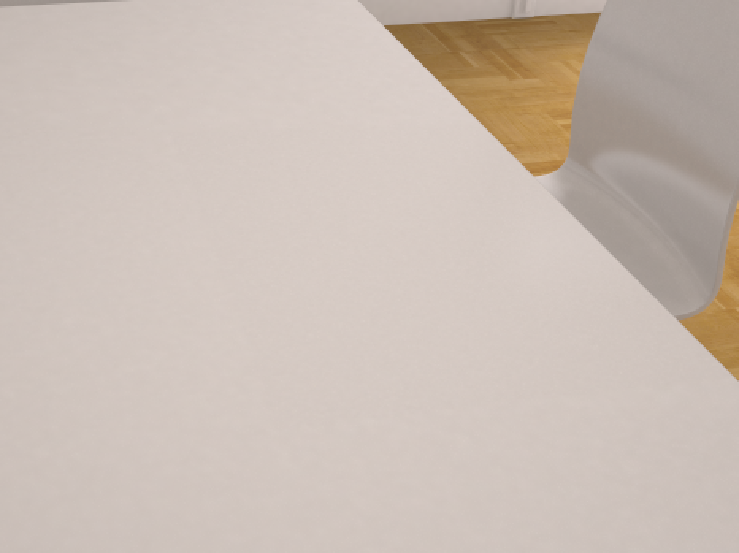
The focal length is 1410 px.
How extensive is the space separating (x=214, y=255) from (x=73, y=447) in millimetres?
386

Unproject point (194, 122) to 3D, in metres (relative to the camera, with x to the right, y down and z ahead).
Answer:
(-0.24, -0.21, 1.94)

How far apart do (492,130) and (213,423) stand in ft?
8.27

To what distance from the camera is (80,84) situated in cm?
203

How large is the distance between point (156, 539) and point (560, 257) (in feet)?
2.23

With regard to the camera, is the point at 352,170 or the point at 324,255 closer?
the point at 324,255

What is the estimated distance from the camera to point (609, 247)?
2279mm

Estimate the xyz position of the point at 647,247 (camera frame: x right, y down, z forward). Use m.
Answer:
(0.45, -0.05, 2.28)

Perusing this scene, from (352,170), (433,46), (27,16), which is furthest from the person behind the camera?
(433,46)

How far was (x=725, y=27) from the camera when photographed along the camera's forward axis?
213cm

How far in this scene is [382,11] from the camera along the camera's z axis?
439cm

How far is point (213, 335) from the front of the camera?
1483 millimetres

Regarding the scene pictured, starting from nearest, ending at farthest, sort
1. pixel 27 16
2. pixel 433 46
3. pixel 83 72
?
pixel 83 72 < pixel 27 16 < pixel 433 46

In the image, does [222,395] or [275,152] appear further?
[275,152]

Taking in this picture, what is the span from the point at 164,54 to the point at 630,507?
3.82 feet

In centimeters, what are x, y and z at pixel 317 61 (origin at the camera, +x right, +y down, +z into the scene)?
(-8, -34, 218)

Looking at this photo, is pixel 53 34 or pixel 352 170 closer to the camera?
pixel 352 170

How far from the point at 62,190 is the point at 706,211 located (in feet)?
3.16

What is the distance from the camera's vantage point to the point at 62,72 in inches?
81.3

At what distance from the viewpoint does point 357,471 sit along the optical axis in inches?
51.3

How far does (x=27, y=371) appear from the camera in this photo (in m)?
1.40

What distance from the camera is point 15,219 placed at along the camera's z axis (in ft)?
5.47

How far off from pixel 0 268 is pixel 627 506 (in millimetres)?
736
